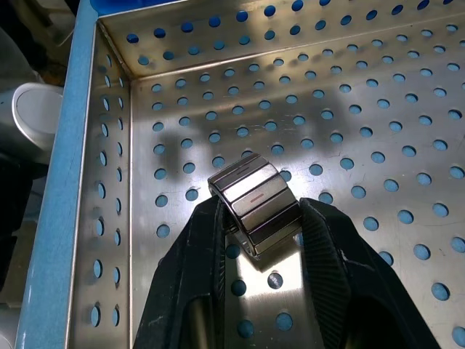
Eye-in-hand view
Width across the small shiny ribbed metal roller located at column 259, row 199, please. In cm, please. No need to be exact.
I'd estimate 2 centimetres.
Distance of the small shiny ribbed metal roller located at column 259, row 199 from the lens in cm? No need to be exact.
It's 10 centimetres away.
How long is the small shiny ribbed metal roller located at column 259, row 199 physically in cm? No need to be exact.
My estimate is 3 centimetres.
